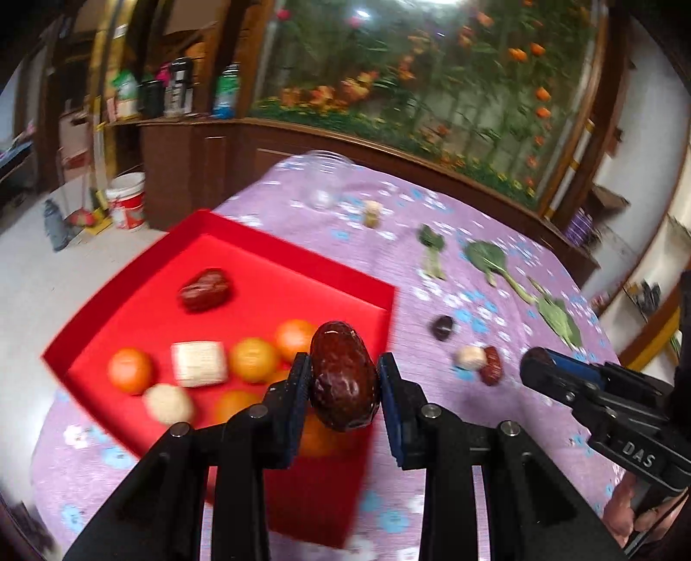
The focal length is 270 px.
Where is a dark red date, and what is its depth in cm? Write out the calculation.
Location: (343, 382)
Opposite edges: (311, 376), (376, 376)
Size in pixels = 376 − 311 = 65 px
True size ≈ 2.7 cm
Distance from the camera = focal length × true size ÷ size in pixels = 270 × 2.7 ÷ 65 = 11.2 cm
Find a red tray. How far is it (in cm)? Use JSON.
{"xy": [302, 276], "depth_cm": 28.0}
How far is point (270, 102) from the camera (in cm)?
111.1
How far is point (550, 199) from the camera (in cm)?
116.5
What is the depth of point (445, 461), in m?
0.056
